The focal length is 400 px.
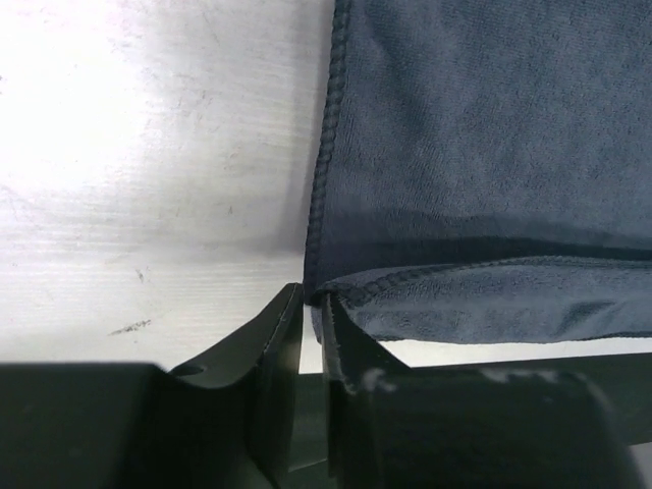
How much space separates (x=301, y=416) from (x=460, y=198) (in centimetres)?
16.0

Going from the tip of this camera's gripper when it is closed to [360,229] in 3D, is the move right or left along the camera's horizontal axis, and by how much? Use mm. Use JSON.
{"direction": "right", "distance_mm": 21}

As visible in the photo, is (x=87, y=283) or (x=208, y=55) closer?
(x=208, y=55)

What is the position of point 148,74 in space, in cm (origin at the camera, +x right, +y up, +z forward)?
(-5.6, 5.6, 12.8)

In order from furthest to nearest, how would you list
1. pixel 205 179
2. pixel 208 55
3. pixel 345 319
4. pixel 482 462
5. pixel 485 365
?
pixel 485 365 > pixel 205 179 > pixel 208 55 > pixel 345 319 > pixel 482 462

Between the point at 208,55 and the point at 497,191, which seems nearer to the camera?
the point at 208,55

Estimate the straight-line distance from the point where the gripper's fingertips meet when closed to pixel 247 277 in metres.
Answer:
0.04

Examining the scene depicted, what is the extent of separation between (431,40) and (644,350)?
298mm

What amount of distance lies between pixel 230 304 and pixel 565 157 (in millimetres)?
165

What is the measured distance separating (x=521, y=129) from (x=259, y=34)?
0.362 ft

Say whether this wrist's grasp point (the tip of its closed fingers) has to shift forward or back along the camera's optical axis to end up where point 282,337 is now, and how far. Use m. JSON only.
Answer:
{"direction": "back", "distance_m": 0.046}

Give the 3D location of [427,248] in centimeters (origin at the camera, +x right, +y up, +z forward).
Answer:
(4.8, 0.1, 18.7)

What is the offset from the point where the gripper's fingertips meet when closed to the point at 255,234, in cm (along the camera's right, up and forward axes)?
(-2.4, 2.3, 2.0)

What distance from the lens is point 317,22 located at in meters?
0.13

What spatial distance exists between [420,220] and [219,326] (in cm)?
10.6

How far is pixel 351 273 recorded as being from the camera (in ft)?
0.60

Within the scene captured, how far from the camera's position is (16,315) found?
0.538 feet

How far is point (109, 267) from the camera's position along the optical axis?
0.16 meters

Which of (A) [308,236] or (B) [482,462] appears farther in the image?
(A) [308,236]

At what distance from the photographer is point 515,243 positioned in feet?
0.65

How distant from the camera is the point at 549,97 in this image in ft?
0.52

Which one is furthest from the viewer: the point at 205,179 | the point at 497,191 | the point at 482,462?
the point at 497,191

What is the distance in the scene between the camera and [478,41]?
0.462 feet

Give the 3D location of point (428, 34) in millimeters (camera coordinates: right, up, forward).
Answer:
(35, 73, 135)

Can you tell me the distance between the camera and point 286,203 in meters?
0.16

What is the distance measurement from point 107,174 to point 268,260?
0.07 meters

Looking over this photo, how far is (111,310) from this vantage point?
0.17 metres
